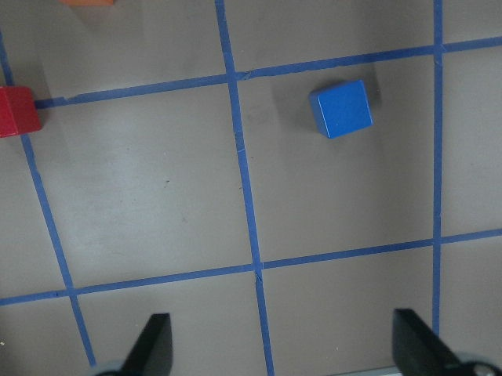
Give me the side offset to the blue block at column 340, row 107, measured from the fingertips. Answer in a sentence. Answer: For the fingers to line up with the blue block at column 340, row 107, the hand should shift 7.9 cm right.
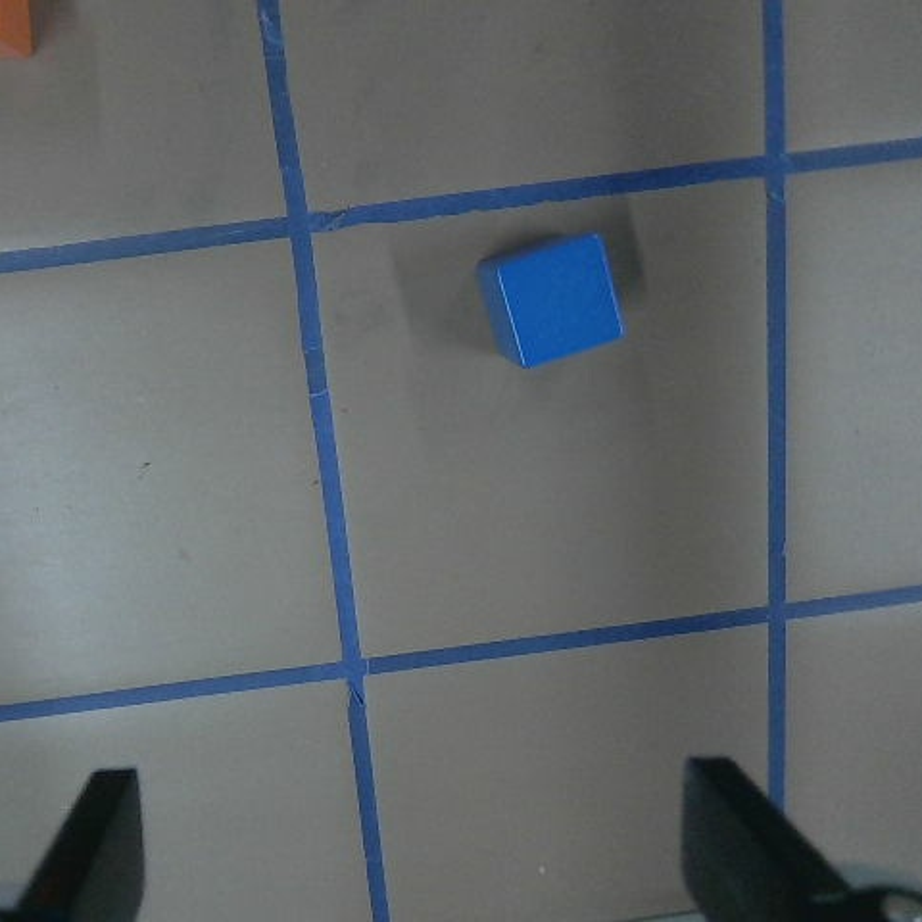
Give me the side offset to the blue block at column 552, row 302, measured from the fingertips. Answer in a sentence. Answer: For the fingers to line up with the blue block at column 552, row 302, the hand should shift 8.3 cm right.
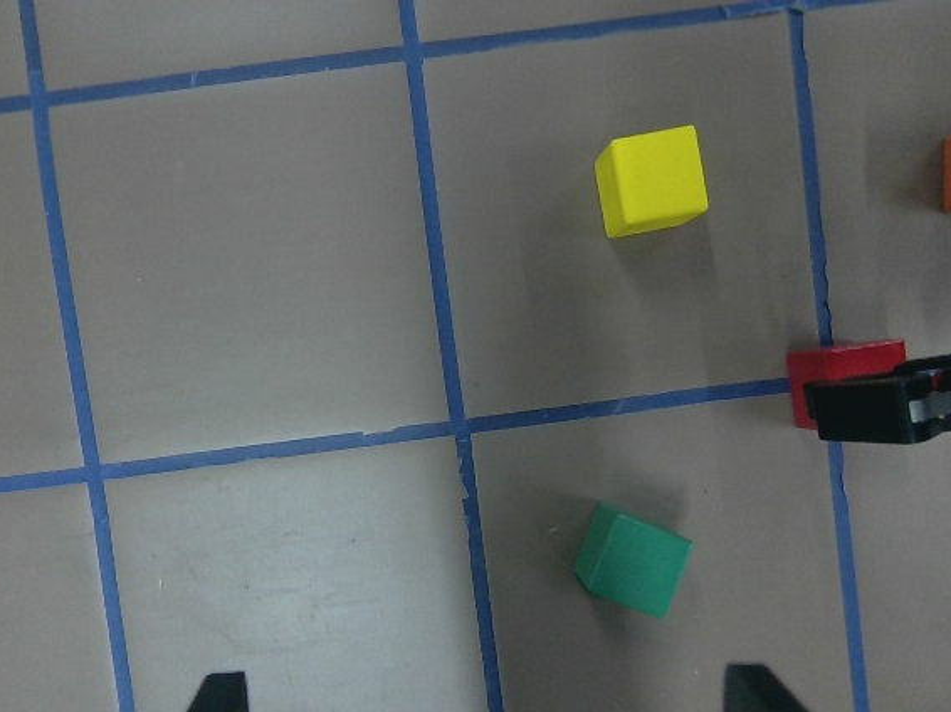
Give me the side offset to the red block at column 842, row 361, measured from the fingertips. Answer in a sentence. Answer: For the fingers to line up with the red block at column 842, row 361, the hand should shift 23.4 cm right.
